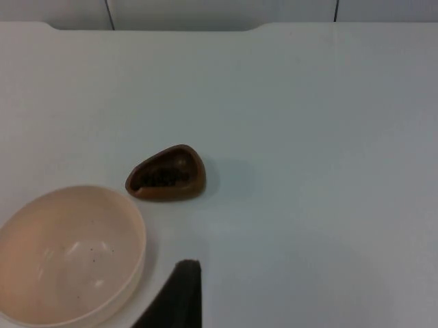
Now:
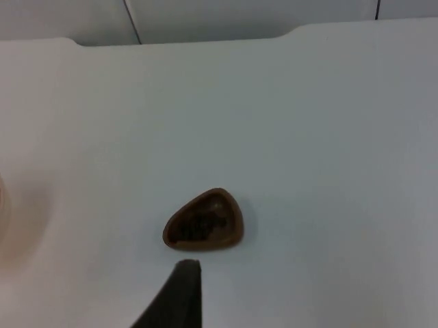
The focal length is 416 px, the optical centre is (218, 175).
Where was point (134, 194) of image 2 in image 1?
[98, 152]
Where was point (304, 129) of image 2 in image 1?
[267, 104]
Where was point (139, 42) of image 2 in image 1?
[114, 31]
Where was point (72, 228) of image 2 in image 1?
[31, 180]
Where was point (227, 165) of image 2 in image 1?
[193, 130]
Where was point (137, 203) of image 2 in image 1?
[100, 160]
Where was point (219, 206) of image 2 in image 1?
[183, 162]
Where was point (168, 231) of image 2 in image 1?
[130, 181]
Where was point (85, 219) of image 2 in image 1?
[46, 172]
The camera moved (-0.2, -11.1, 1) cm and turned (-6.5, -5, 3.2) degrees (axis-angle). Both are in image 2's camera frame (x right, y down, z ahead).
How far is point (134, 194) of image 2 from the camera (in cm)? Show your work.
Same point in image 1: (98, 152)
Lens distortion: small
Without the rotation = (98, 152) rotated by (6.5, 5, -3.2) degrees = (133, 111)
Disparity in y = 111 - 194 = -83 px
Pixels from centre = 111 - 175 = -64 px
Depth = (focal length × move down - pixels from centre × move ahead) / disparity = (416 × (-11.1) - (-64) × 1) / (-83) = (-4617.6 - (-64)) / (-83) = -4553.6 / (-83) = 54.9 cm
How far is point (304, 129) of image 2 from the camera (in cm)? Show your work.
Same point in image 1: (267, 104)
Lens distortion: small
Without the rotation = (267, 104) rotated by (6.5, 5, -3.2) degrees = (301, 49)
Disparity in y = 49 - 129 = -80 px
Pixels from centre = 49 - 175 = -126 px
Depth = (focal length × move down - pixels from centre × move ahead) / disparity = (416 × (-11.1) - (-126) × 1) / (-80) = (-4617.6 - (-126)) / (-80) = -4491.6 / (-80) = 56.1 cm
